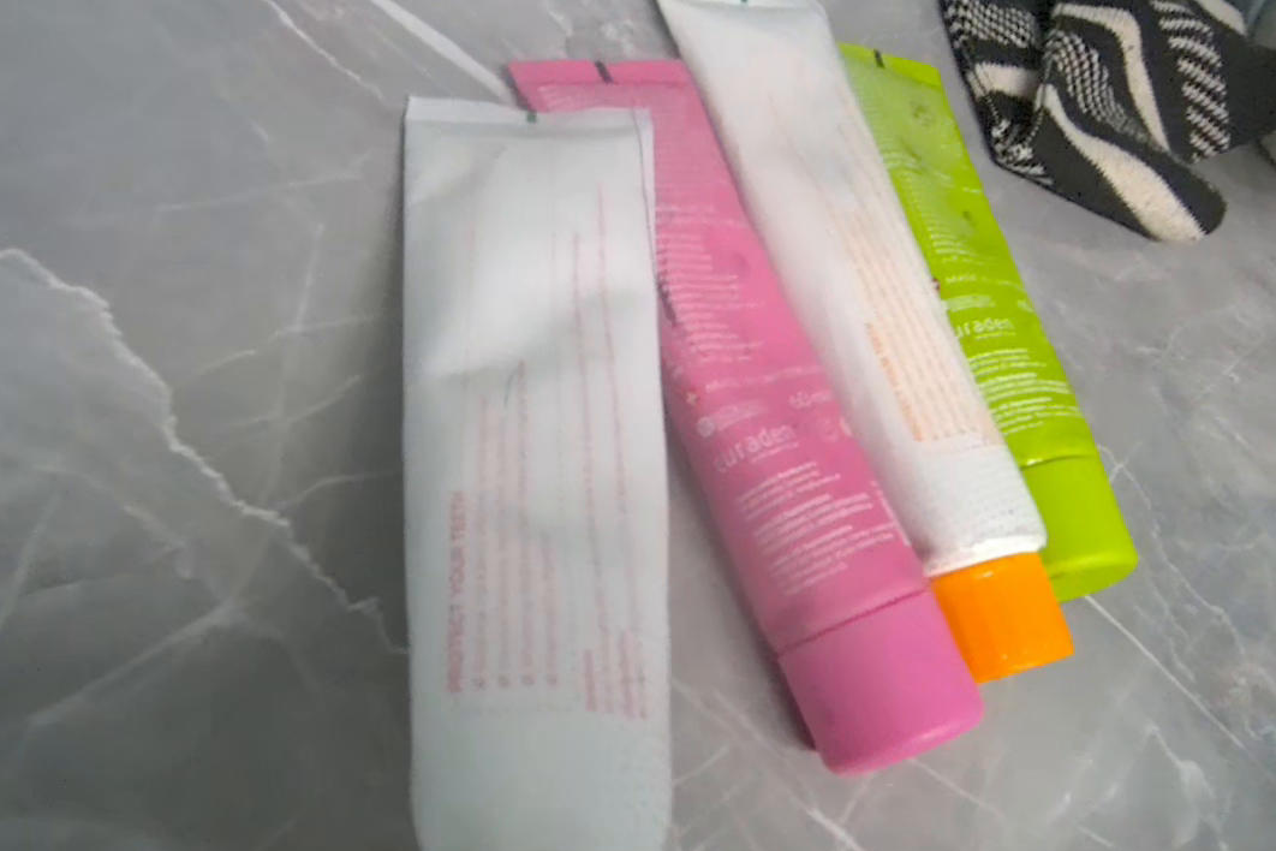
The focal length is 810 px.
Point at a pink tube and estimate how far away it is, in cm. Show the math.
Position in the image: (764, 434)
Edges: (585, 62), (912, 755)
Apparent size = √((912 - 585)² + (755 - 62)²) = 766 px
Physical size ≈ 14.8 cm
Distance = focal length × physical size / apparent size = 810 × 14.8 / 766 = 15.7 cm
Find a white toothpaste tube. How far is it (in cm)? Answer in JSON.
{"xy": [532, 506], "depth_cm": 11.0}
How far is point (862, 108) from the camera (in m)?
0.199
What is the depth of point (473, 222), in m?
0.134
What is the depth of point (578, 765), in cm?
9.7
